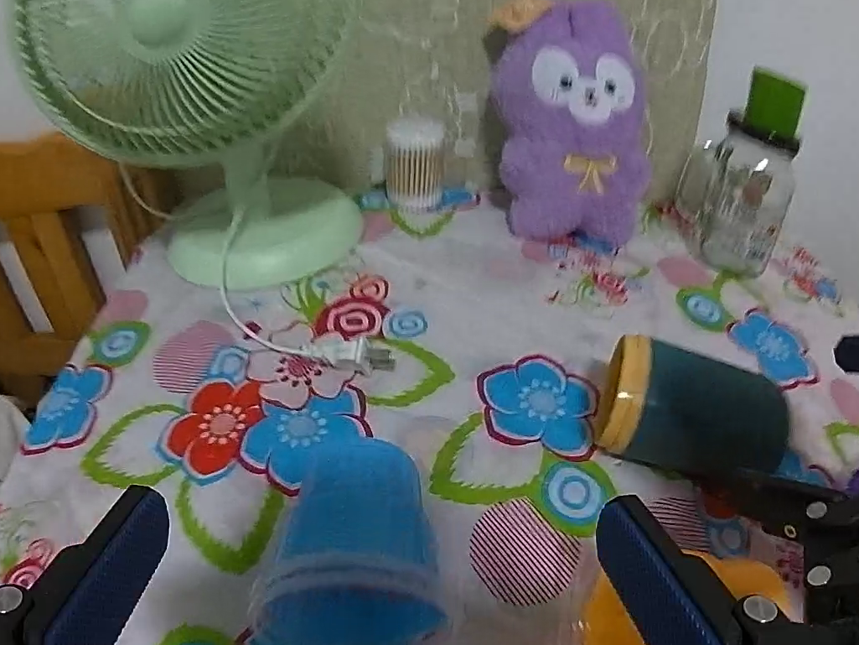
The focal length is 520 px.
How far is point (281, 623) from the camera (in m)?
0.19
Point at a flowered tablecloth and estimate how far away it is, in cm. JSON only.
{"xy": [459, 295], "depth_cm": 37.3}
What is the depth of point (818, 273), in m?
0.40
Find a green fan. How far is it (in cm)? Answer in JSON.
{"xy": [187, 35], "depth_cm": 22.6}
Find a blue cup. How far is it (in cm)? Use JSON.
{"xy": [354, 555], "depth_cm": 15.3}
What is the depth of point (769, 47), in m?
0.36
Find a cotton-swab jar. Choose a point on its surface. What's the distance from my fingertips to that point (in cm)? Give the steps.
Where the fingertips would meet: pixel (378, 476), depth ≈ 13.1 cm
Cotton-swab jar: pixel (415, 161), depth ≈ 44.3 cm
Forward = object depth - fingertip depth = 44.3 - 13.1 = 31.2 cm
Right of the fingertips ≈ 3.2 cm
Down from the fingertips ≈ -19.7 cm
Straight-line distance = sqrt(forward^2 + right^2 + down^2) = sqrt(31.2^2 + 3.2^2 + (-19.7)^2) = 37.0 cm
